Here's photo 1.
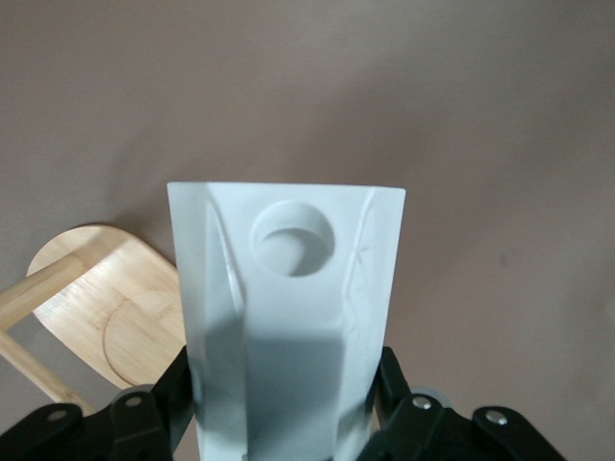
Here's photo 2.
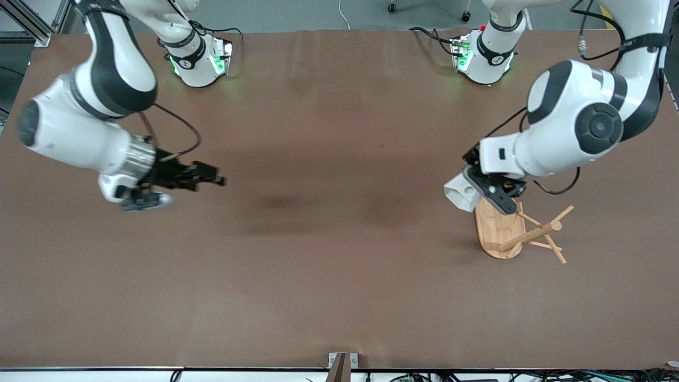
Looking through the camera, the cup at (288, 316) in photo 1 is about 0.145 m away.
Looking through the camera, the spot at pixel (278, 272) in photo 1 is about 0.143 m away.
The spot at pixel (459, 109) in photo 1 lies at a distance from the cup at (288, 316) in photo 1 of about 0.380 m.
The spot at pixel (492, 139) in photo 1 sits 0.443 m from the camera.
